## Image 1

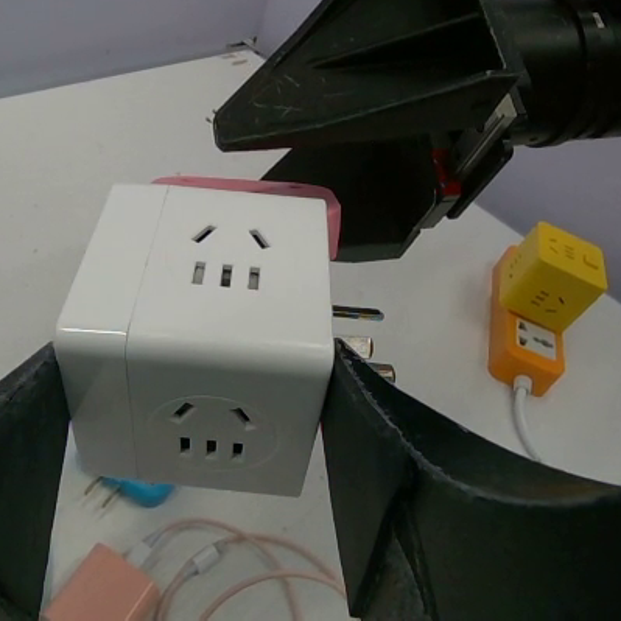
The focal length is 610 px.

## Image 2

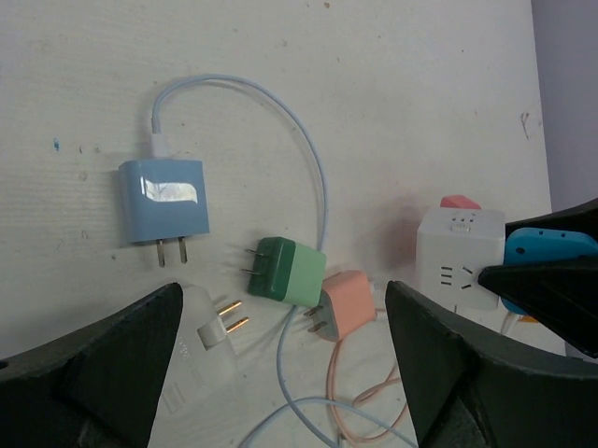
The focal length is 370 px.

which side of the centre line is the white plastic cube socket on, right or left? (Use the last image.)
right
